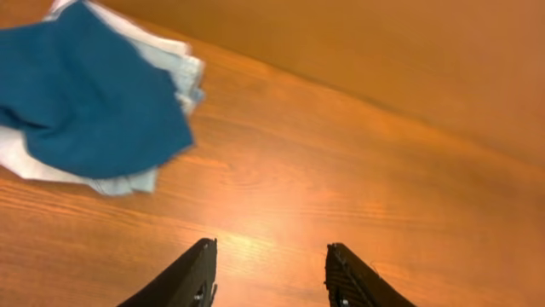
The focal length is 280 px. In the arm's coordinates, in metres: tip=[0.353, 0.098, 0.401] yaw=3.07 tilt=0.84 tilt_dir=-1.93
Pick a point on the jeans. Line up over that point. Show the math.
Jeans: pixel (170, 63)
Going straight down, the gripper lands at: (196, 251)
Gap right in the image: about -0.075 m
Gap up in the image: about 0.282 m
Image right, in the arm's axes = (cos(yaw), sin(yaw)) = (cos(3.07), sin(3.07)) = (-0.997, 0.072)
Image up, in the arm's axes = (-sin(yaw), cos(yaw)) = (-0.072, -0.997)
Move = gap right * image right + gap up * image up = -0.075 * (-0.997, 0.072) + 0.282 * (-0.072, -0.997) = (0.054, -0.287) m
New position = tip + move = (0.353, 0.098) + (0.054, -0.287) = (0.407, -0.189) m
Length of the move = sqrt(0.054^2 + (-0.287)^2) = 0.292 m
Lined up already (within 0.02 m)? 0.292 >= 0.02, so no
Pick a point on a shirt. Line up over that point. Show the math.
Shirt: pixel (85, 101)
Going straight down, the gripper lands at: (196, 251)
Gap right in the image: about -0.157 m
Gap up in the image: about 0.167 m
Image right, in the arm's axes = (cos(yaw), sin(yaw)) = (cos(3.07), sin(3.07)) = (-0.997, 0.072)
Image up, in the arm's axes = (-sin(yaw), cos(yaw)) = (-0.072, -0.997)
Move = gap right * image right + gap up * image up = -0.157 * (-0.997, 0.072) + 0.167 * (-0.072, -0.997) = (0.145, -0.178) m
New position = tip + move = (0.353, 0.098) + (0.145, -0.178) = (0.498, -0.080) m
Length of the move = sqrt(0.145^2 + (-0.178)^2) = 0.230 m
Lined up already (within 0.02 m)? 0.230 >= 0.02, so no
